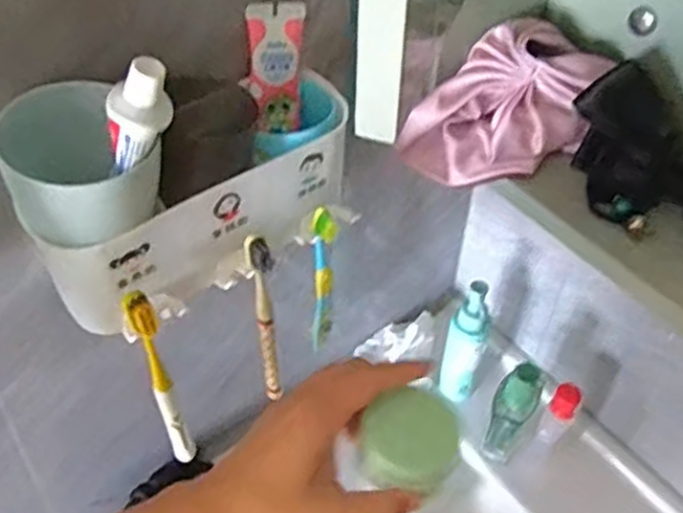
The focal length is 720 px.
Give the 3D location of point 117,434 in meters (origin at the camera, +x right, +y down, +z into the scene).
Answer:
(-0.194, 0.154, 0.621)

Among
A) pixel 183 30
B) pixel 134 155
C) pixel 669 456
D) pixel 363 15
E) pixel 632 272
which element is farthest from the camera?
pixel 669 456

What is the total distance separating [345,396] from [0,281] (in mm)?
230

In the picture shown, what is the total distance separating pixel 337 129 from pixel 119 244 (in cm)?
14.7

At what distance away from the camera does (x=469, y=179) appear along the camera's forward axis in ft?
1.661

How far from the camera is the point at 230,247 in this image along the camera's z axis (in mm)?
444

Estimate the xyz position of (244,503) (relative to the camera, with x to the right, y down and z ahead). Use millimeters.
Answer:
(-50, 127, 368)

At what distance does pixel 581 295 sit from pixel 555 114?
246mm

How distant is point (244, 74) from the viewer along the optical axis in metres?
0.456

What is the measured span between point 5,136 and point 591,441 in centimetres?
60.5

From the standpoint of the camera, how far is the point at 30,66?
37.6 cm

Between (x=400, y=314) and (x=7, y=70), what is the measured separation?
522 mm

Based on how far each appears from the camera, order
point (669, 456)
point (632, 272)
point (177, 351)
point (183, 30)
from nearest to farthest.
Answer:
1. point (183, 30)
2. point (632, 272)
3. point (177, 351)
4. point (669, 456)

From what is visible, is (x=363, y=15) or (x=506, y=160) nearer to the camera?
(x=363, y=15)

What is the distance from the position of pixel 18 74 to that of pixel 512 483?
1.954ft

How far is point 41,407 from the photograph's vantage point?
54.1cm

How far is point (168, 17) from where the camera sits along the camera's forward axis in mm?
406

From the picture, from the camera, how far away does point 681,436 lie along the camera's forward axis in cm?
65.0

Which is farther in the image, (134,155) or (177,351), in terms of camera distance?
(177,351)

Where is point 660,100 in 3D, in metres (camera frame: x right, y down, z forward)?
(0.205, -0.100, 0.461)

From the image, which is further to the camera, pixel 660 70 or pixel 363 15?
pixel 660 70

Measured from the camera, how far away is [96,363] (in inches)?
21.61

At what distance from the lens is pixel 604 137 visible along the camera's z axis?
1.576 feet
